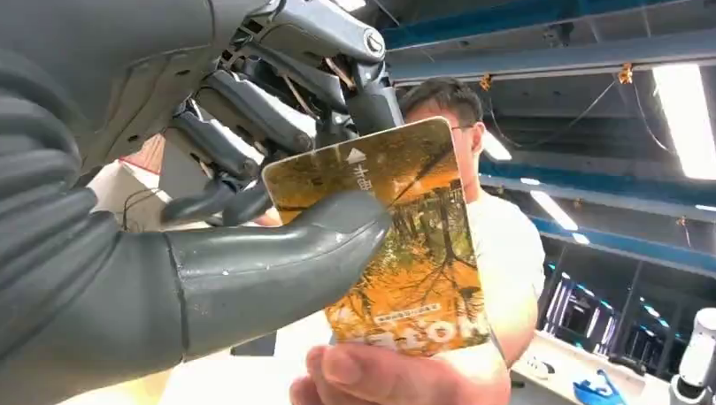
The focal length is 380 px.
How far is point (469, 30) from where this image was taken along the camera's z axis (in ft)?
8.413

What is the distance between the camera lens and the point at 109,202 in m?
1.418

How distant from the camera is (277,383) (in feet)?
1.707

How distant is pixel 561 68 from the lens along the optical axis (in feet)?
7.569

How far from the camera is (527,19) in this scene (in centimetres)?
227.1

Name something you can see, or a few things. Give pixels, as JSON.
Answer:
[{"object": "card", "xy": [415, 258]}]

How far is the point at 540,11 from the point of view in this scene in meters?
2.230
